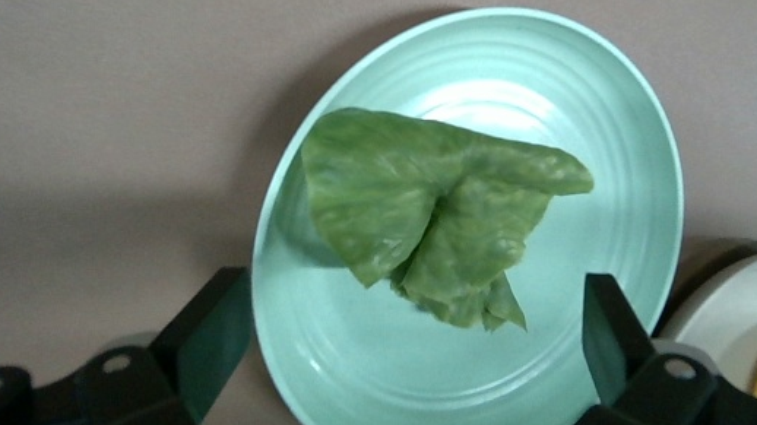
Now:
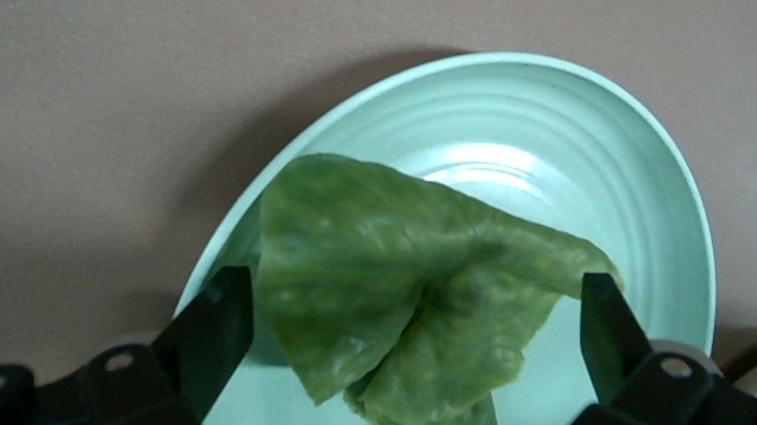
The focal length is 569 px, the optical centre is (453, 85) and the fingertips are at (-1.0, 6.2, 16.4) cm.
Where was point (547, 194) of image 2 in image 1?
[534, 119]
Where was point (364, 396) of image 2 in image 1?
[404, 281]
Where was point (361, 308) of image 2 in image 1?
[388, 218]
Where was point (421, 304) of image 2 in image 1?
[435, 211]
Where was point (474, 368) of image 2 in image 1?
[484, 255]
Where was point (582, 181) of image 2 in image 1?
[564, 106]
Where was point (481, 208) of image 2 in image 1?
[467, 134]
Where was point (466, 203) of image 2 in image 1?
[456, 132]
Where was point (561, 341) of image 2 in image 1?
[556, 231]
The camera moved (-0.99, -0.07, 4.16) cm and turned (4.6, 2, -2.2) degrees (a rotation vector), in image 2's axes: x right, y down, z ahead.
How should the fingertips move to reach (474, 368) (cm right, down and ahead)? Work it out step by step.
Same point in image 1: (484, 255)
Lens distortion: small
Without the rotation = (484, 255) rotated by (-4.6, -2, 2.2) degrees = (457, 307)
Disparity in y = 307 - 368 = -61 px
Pixels from centre = 307 - 85 = 222 px
Depth = (focal length * move down - pixels from centre * move ahead) / disparity = (569 * (-0.07) - 222 * 4.16) / (-61) = (-39.83 - 923.52) / (-61) = -963.35 / (-61) = 15.8 cm
Right of the camera = (x - centre x) * depth / focal length = (474 - 453) * 15.8 / 569 = 0.6 cm
Down from the camera = (y - centre y) * depth / focal length = (368 - 85) * 15.8 / 569 = 7.9 cm
From the fingertips = (right, down, depth) - fingertips = (0.6, 7.9, 15.8) - (-1.0, 6.2, 16.4) = (1.6, 1.7, -0.6) cm
Is that point where the fingertips would close? maybe
